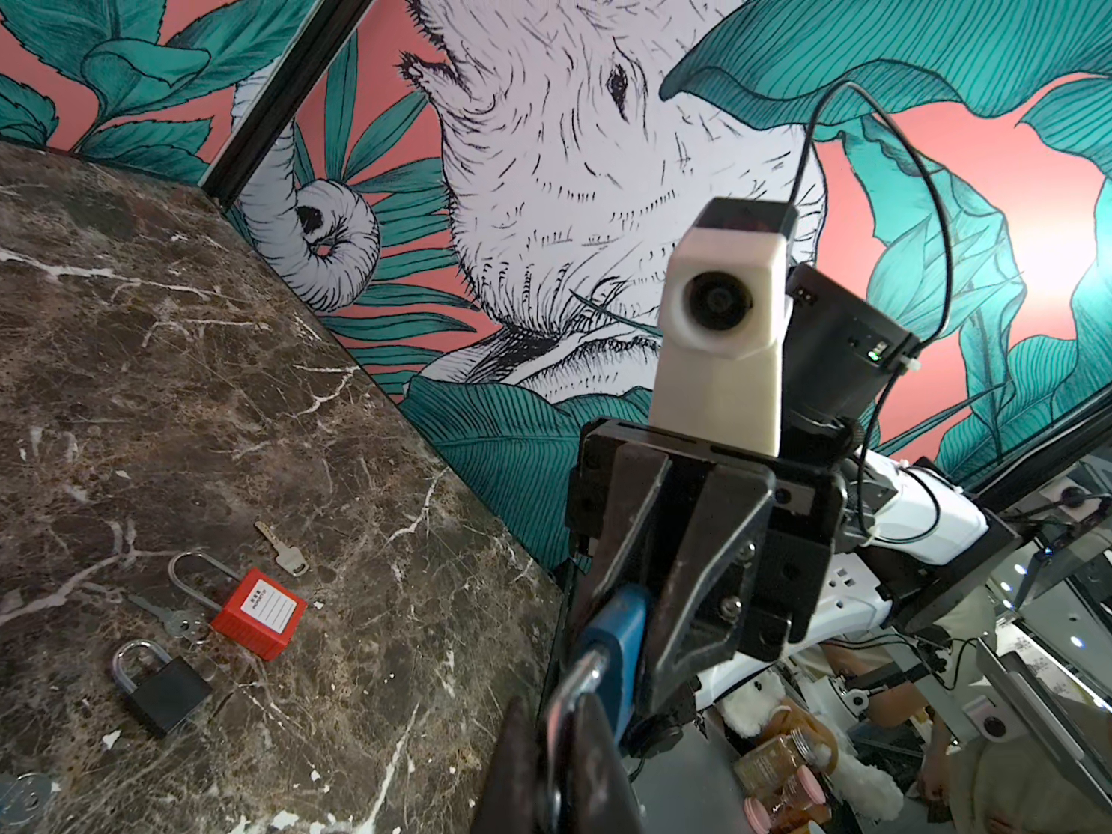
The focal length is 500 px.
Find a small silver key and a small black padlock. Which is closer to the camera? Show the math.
Small silver key: at (290, 556), depth ≈ 40.5 cm
Small black padlock: at (174, 690), depth ≈ 27.9 cm
Compare the depths: 27.9 < 40.5
Closer: small black padlock
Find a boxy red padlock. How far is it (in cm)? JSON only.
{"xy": [260, 615], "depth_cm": 33.4}
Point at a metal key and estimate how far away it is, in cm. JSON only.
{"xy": [20, 796], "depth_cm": 21.9}
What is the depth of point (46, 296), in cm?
38.7
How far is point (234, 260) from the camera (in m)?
0.62
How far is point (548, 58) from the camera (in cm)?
64.2
